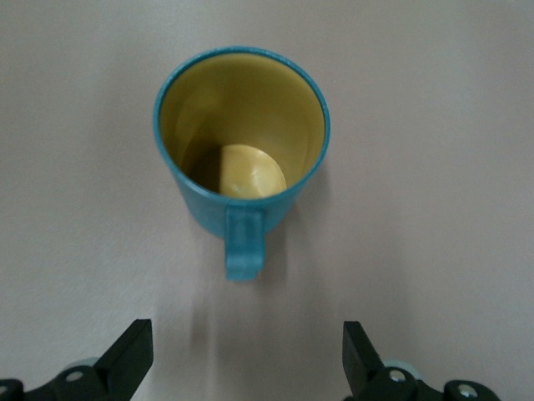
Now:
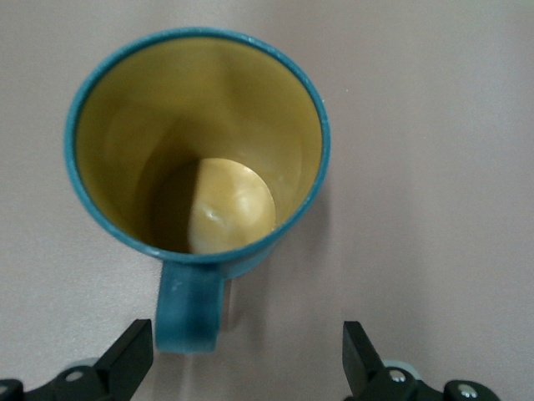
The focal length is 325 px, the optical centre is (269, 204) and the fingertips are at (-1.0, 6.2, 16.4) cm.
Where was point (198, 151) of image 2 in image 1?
[221, 140]
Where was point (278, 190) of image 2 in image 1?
[287, 167]
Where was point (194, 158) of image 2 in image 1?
[217, 146]
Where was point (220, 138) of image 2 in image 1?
[239, 127]
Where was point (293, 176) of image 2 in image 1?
[300, 156]
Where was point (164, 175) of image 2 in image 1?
[196, 160]
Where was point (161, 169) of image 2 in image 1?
[195, 154]
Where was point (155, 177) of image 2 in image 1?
[191, 161]
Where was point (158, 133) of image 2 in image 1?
[197, 125]
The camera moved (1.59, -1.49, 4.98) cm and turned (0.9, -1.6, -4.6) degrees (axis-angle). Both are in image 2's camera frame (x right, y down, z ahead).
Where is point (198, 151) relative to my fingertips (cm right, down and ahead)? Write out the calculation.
Same point in image 1: (221, 140)
Lens distortion: small
Corrected for the turn = (221, 140) rotated by (-0.9, 1.6, 4.6) degrees = (235, 142)
Shift in x = 235 − 198 = 37 px
Pixels from centre = 235 − 269 = -34 px
Depth = (focal length × move right − pixels from centre × move ahead) / shift = (325 × 1.59 − (-34) × 4.98) / 37 = (516.75 − (-169.32)) / 37 = 686.07 / 37 = 18.5 cm
Right of the camera = (x − centre x) × depth / focal length = (198 − 269) × 18.5 / 325 = -4.0 cm
Down from the camera = (y − centre y) × depth / focal length = (151 − 204) × 18.5 / 325 = -3.0 cm
From the fingertips = (right, down, depth) − fingertips = (-4.0, -3.0, 18.5) − (-1.0, 6.2, 16.4) = (-3.0, -9.2, 2.1) cm
If I closed now, would that point be between the fingertips? no
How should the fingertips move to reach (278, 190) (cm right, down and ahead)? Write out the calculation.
Same point in image 1: (287, 167)
Lens distortion: small
Corrected for the turn = (287, 167) rotated by (-0.9, 1.6, 4.6) degrees = (299, 174)
Shift in x = 299 − 278 = 21 px
Pixels from centre = 299 − 269 = 30 px
Depth = (focal length × move right − pixels from centre × move ahead) / shift = (325 × 1.59 − 30 × 4.98) / 21 = (516.75 − 149.4) / 21 = 367.35 / 21 = 17.5 cm
Right of the camera = (x − centre x) × depth / focal length = (278 − 269) × 17.5 / 325 = 0.5 cm
Down from the camera = (y − centre y) × depth / focal length = (190 − 204) × 17.5 / 325 = -0.8 cm
From the fingertips = (right, down, depth) − fingertips = (0.5, -0.8, 17.5) − (-1.0, 6.2, 16.4) = (1.5, -7.0, 1.1) cm
If I closed now, would that point be between the fingertips? no
